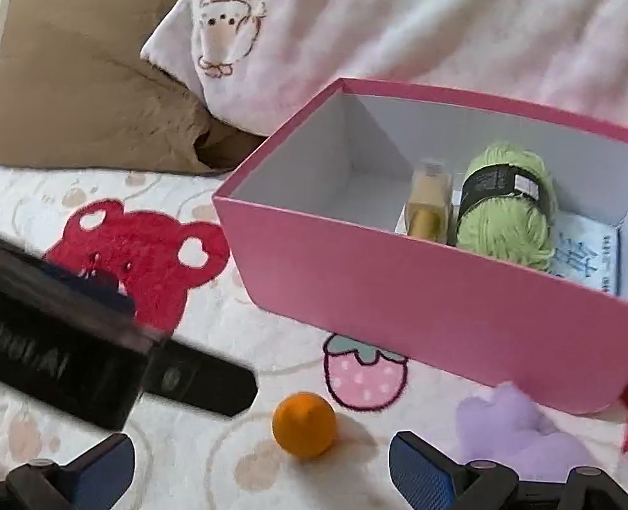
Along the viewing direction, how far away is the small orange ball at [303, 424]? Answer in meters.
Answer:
approximately 0.266 m
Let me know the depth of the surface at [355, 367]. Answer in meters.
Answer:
approximately 0.330 m
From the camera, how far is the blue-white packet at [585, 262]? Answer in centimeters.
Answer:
approximately 35.1 cm
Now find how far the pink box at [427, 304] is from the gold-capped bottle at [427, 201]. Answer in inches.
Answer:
approximately 4.6 in
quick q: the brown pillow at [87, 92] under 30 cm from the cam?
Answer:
no
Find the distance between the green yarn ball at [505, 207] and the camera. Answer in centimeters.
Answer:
approximately 32.9 cm
